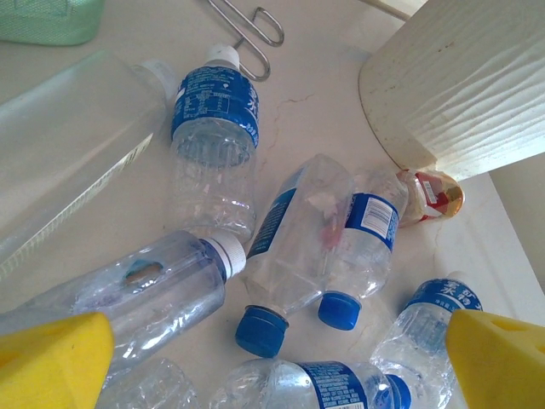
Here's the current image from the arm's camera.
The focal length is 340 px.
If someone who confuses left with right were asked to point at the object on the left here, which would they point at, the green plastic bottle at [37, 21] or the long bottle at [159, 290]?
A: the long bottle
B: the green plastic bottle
A
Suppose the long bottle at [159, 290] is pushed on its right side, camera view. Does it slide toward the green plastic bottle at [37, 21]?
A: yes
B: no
A
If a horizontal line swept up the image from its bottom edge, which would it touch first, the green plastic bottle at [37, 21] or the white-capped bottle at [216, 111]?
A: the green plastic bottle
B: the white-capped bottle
B
